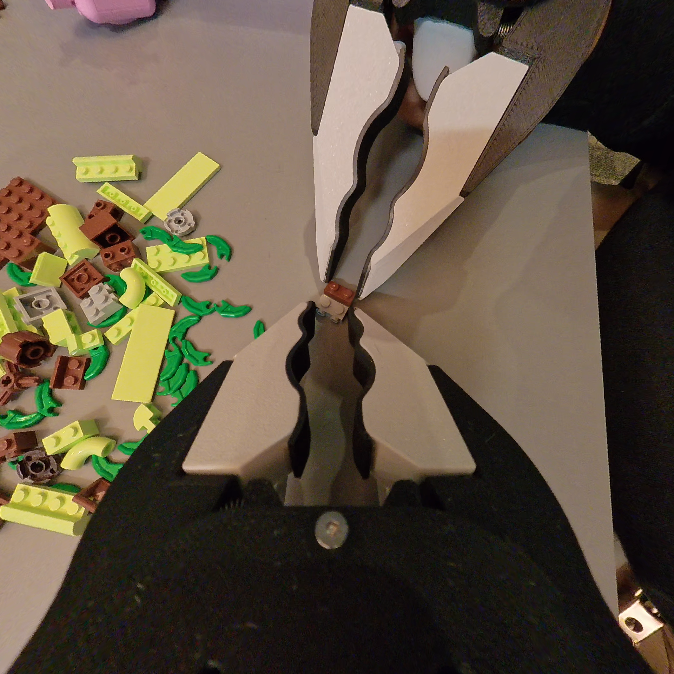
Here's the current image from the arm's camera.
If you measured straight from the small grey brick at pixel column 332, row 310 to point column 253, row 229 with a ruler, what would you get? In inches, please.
3
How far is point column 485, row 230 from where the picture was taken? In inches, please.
7
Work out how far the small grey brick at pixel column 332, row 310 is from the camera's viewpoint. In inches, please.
6
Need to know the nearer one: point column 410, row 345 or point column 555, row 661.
point column 555, row 661
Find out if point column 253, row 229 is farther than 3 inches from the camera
Yes.
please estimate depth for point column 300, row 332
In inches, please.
4
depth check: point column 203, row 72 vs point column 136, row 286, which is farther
point column 203, row 72
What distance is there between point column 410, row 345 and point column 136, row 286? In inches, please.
6
